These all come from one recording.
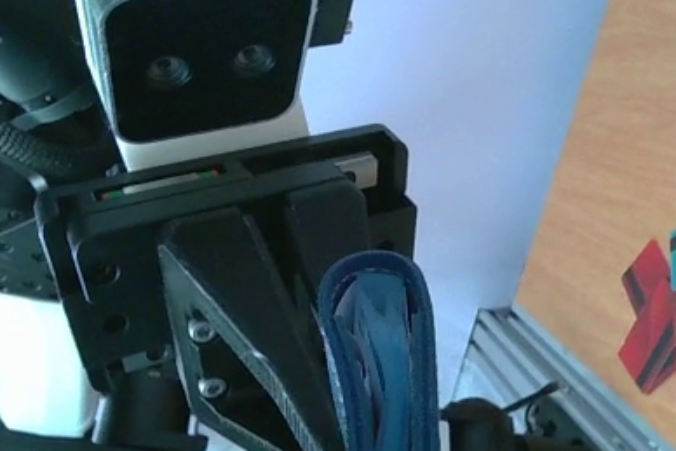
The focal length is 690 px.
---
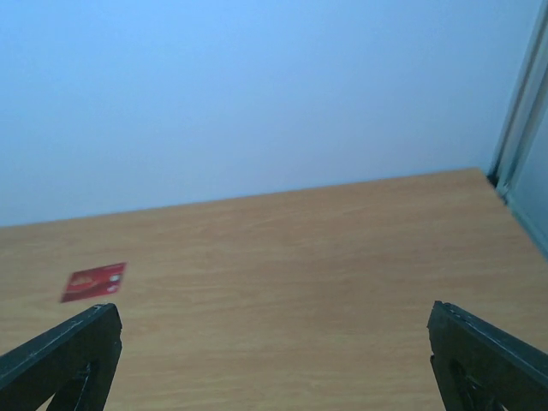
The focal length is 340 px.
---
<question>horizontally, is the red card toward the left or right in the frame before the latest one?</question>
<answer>Right.</answer>
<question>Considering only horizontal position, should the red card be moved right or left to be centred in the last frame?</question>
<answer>Right.</answer>
